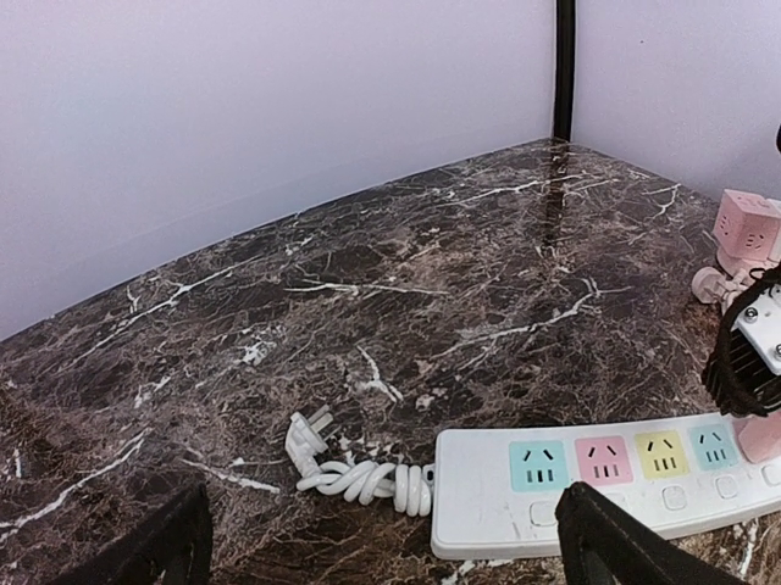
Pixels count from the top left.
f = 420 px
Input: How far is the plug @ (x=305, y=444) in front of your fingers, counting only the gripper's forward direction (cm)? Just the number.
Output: 13.5
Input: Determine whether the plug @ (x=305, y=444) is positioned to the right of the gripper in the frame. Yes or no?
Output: No.
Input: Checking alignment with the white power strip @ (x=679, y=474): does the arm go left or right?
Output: right
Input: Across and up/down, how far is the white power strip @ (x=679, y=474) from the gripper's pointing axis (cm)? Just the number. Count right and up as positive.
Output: 17.8, -9.1
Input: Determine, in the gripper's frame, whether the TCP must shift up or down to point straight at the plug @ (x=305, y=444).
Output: down
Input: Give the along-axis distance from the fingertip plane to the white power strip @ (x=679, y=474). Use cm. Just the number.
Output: 7.0
